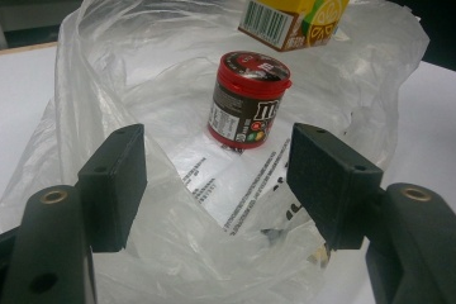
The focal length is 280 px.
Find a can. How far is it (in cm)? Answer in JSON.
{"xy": [248, 103], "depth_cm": 23.6}
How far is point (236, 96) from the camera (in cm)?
23.6
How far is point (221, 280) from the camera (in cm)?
13.0
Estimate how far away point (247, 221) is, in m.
0.208
